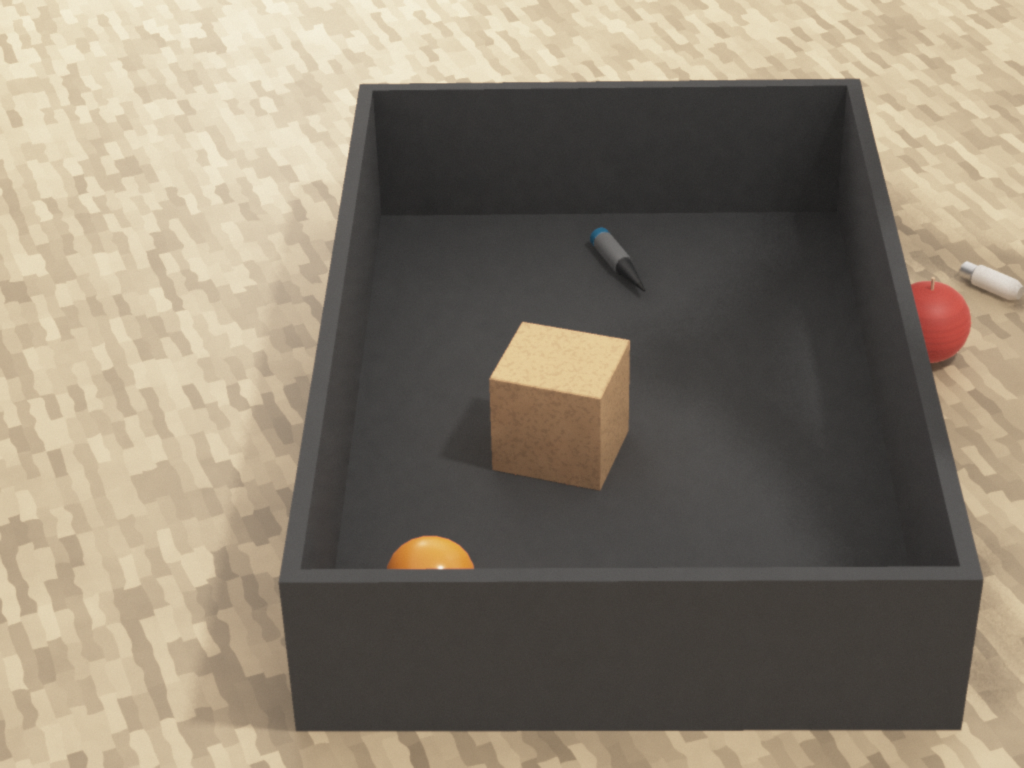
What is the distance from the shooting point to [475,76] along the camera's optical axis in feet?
6.34

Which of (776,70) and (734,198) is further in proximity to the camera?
(776,70)

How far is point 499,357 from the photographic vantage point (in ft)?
5.13

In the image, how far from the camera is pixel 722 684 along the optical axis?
4.035 feet

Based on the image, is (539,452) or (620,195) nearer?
(539,452)

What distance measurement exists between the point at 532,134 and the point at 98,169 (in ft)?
1.30

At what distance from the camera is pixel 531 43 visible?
1.99m

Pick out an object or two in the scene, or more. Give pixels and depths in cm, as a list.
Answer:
- marker [615,256]: 164.6 cm

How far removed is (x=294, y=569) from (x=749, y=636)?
0.872ft

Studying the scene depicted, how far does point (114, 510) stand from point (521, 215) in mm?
466

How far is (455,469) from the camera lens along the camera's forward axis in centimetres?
145.7

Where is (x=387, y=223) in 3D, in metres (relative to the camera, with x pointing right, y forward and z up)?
(-0.103, 1.722, 0.133)

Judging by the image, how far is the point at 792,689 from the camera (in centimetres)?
123.1

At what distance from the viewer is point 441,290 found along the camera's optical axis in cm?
164.0

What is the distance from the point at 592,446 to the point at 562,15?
0.74m

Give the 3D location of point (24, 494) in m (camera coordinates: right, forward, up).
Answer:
(-0.339, 1.450, -0.077)

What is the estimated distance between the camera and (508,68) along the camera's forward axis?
1.95 m

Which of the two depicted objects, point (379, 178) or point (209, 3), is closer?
point (379, 178)
